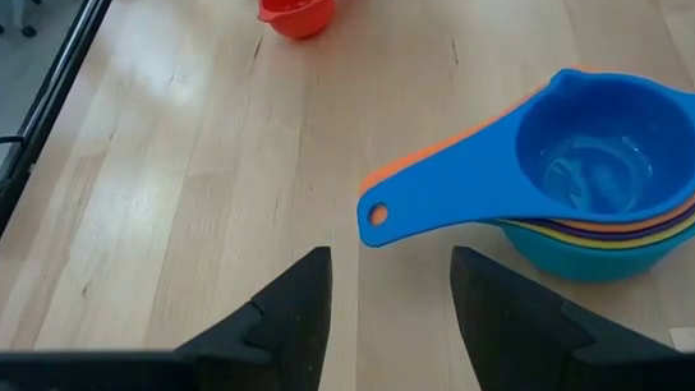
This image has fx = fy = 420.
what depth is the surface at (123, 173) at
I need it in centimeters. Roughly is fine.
34 cm

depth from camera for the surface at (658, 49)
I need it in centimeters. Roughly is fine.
24 cm

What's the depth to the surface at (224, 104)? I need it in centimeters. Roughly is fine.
34 cm

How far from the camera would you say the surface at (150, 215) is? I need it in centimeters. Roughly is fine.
31 cm

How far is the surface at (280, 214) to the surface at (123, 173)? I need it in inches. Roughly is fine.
6 in

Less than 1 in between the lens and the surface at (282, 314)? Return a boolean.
false

